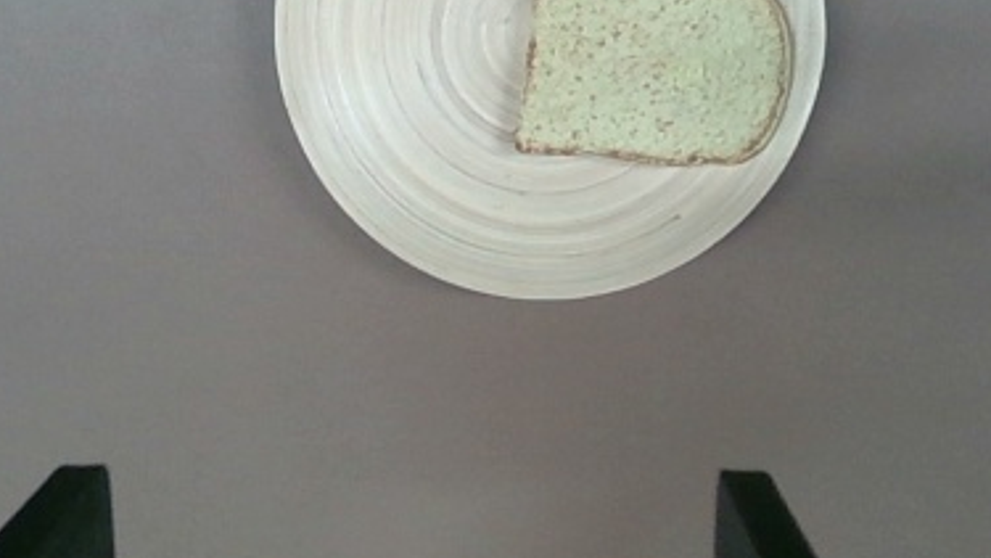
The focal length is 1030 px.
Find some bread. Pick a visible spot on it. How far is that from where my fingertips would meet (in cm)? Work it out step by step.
Where the fingertips would meet: at (414, 531), depth ~ 16.4 cm
Bread: at (661, 64), depth ~ 56.8 cm
Forward = object depth - fingertip depth = 56.8 - 16.4 = 40.4 cm
Right of the fingertips ~ 11.2 cm
Down from the fingertips ~ -10.6 cm
Distance = sqrt(forward**2 + right**2 + down**2) = sqrt(40.4**2 + 11.2**2 + (-10.6)**2) = 43.2 cm
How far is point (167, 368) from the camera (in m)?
0.644
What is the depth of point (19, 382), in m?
0.648
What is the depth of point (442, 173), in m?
0.600
